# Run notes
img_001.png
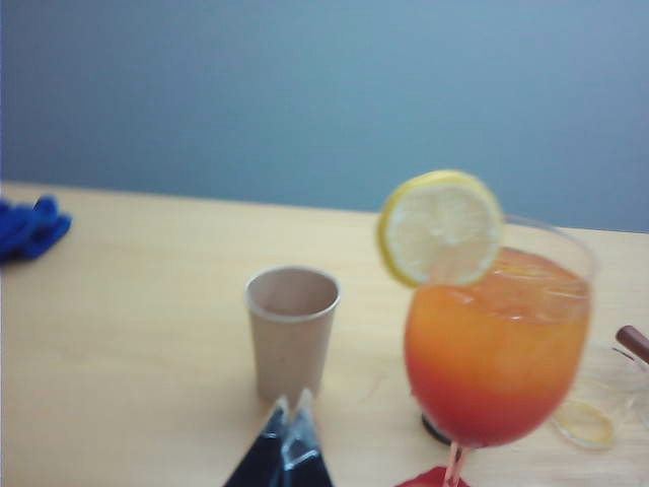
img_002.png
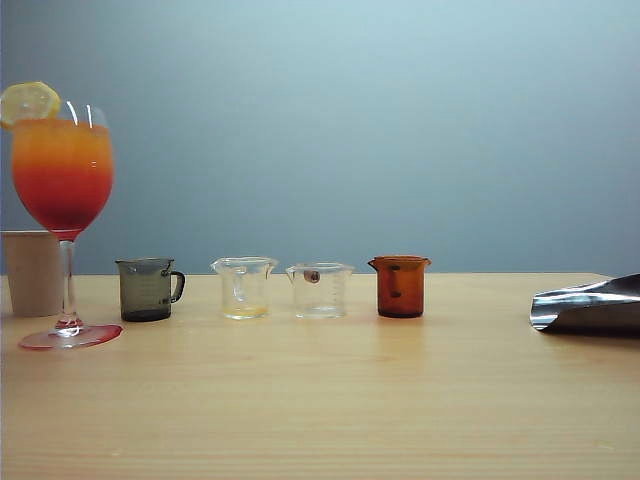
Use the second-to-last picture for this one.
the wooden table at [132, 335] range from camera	438 mm
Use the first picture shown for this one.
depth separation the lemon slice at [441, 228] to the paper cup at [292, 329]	135 mm
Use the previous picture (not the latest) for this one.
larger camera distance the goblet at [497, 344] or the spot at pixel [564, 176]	The spot at pixel [564, 176]
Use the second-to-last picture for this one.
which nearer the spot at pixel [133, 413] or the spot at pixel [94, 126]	The spot at pixel [133, 413]
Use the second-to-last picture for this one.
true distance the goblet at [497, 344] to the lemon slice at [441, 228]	50 mm
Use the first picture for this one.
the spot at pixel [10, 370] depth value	388 mm
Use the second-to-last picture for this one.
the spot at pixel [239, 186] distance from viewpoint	738 mm
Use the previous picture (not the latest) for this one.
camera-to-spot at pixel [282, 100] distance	675 mm
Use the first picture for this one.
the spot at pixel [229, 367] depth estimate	408 mm
